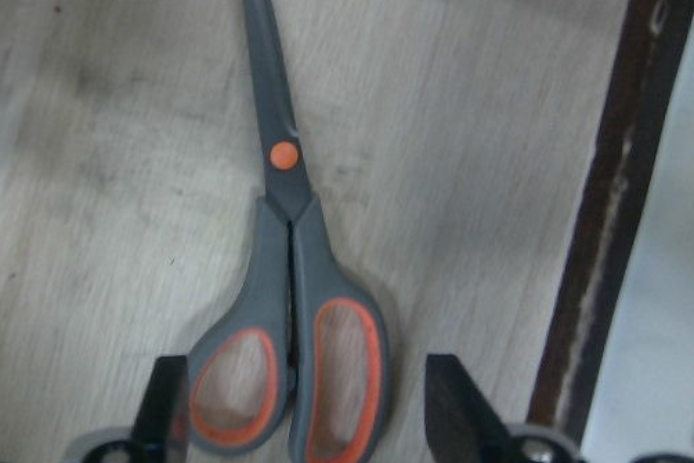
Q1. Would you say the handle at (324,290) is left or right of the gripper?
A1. Right.

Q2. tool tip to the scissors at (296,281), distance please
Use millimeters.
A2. 72 millimeters.

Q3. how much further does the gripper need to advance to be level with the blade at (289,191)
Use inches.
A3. 3.0 inches.

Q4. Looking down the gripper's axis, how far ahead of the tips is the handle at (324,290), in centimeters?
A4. 7.2 centimeters.

